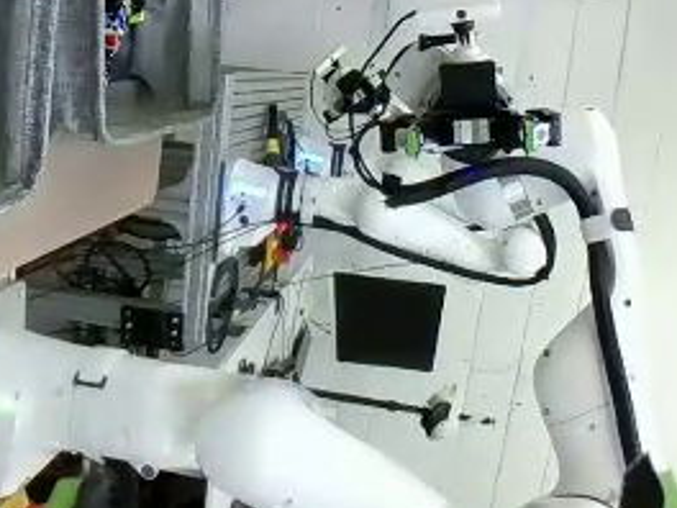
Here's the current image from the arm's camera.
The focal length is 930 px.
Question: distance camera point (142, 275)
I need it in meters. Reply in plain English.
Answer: From where the picture was taken, point (142, 275) is about 2.231 meters away.

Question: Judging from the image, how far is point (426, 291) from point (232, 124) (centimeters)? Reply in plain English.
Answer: Point (426, 291) and point (232, 124) are 111.5 centimeters apart.

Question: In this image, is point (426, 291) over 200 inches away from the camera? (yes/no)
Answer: No

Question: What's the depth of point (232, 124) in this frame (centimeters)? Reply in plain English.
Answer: Point (232, 124) is at a depth of 206.5 centimeters.

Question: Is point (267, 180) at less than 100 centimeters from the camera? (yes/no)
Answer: No

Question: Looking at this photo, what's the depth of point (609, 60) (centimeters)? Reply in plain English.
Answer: The estimated depth of point (609, 60) from the camera is 349.5 centimeters.

